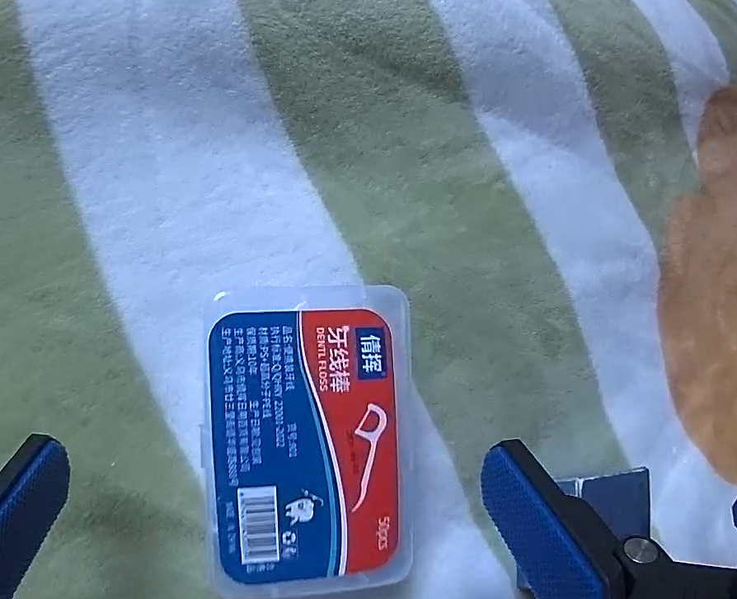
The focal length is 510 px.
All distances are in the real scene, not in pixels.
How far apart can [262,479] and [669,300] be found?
0.640 ft

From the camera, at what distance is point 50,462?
0.09m

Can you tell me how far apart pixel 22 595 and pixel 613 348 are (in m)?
0.22

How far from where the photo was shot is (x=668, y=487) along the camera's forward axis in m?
0.18

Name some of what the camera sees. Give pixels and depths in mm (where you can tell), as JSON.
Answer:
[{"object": "striped flowered blanket", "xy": [29, 166], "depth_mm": 121}, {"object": "clear plastic dental floss box", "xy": [307, 439]}]

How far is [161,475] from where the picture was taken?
12.3cm

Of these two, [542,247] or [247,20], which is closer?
[247,20]

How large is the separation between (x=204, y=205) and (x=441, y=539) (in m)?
0.12

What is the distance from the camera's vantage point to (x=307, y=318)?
0.12 meters

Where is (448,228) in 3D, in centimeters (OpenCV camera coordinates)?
(2.7, -2.3, 16.6)

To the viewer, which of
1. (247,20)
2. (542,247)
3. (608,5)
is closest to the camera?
(247,20)

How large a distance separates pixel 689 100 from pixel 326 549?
27.9 centimetres

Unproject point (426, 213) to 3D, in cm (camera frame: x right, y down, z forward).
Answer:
(1.9, -2.8, 16.4)

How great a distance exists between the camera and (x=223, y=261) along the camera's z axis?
14.1 centimetres

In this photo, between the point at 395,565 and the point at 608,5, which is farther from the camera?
the point at 608,5

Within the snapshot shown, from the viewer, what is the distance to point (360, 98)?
6.32 inches

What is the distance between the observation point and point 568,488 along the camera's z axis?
0.14 m

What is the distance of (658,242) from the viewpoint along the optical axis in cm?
20.9
